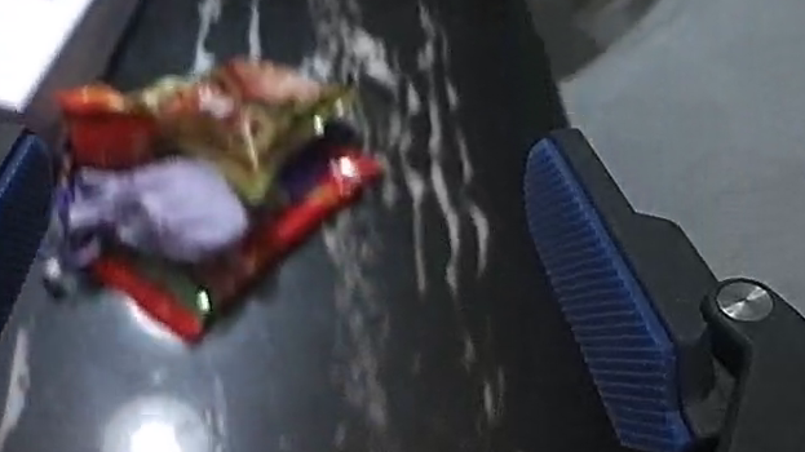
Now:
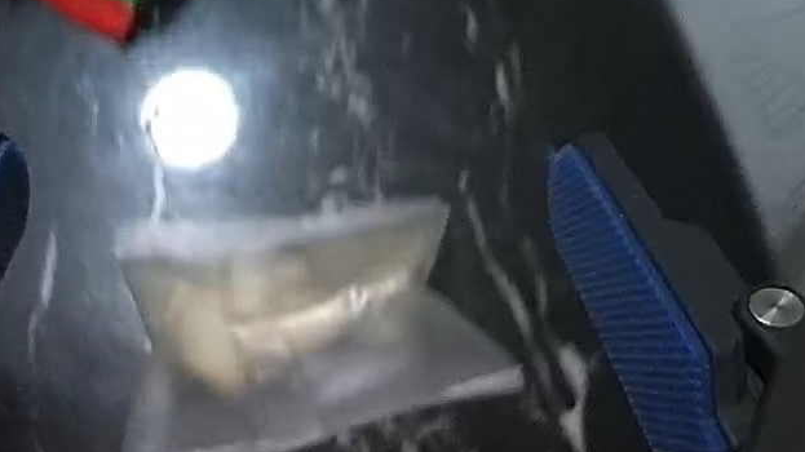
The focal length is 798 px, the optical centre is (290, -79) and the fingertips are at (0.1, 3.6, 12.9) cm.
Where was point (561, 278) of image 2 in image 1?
out of view
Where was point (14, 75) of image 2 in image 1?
[100, 358]
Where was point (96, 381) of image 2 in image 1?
out of view
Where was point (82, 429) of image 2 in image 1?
out of view
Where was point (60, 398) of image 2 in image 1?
out of view
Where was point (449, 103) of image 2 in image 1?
[445, 412]
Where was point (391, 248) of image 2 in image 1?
out of view
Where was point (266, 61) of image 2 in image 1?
[307, 369]
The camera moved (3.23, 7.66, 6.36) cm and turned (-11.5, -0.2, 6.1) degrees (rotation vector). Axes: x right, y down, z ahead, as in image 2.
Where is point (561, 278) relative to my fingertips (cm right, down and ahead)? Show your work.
Same point in image 1: out of view, so can't triangulate
Estimated depth ≈ 20.2 cm
Right of the camera ≈ 7.7 cm
Down from the camera ≈ 10.2 cm
From the fingertips = (right, down, depth) − fingertips = (7.7, 10.2, 20.2) − (0.1, 3.6, 12.9) = (7.6, 6.6, 7.3) cm
Between the fingers? no
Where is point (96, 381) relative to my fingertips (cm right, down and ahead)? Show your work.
Same point in image 1: out of view, so can't triangulate
Estimated depth ≈ 18.3 cm
Right of the camera ≈ -5.2 cm
Down from the camera ≈ 12.3 cm
From the fingertips = (right, down, depth) − fingertips = (-5.2, 12.3, 18.3) − (0.1, 3.6, 12.9) = (-5.3, 8.7, 5.4) cm
Between the fingers? no
